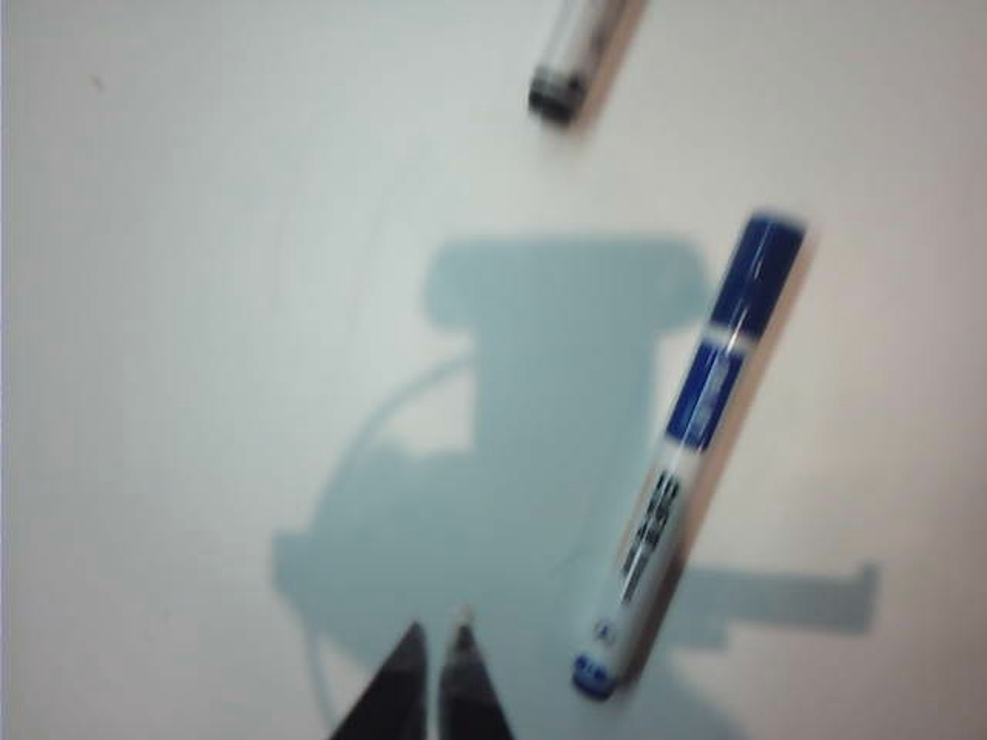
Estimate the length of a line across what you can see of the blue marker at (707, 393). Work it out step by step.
True size ≈ 14.7 cm
Edges: (586, 690), (778, 221)
Size in pixels = √((778 − 586)² + (690 − 221)²) = 507 px
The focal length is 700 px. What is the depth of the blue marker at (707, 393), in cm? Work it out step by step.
Depth = focal length × true size ÷ size in pixels = 700 × 14.7 ÷ 507 = 20.3 cm
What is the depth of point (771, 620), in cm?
21.1
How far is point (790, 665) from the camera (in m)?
0.211
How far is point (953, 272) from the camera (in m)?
0.190
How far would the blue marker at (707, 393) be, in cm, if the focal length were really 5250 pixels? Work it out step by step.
Depth = focal length × true size ÷ size in pixels = 5250 × 14.7 ÷ 507 = 152.2 cm
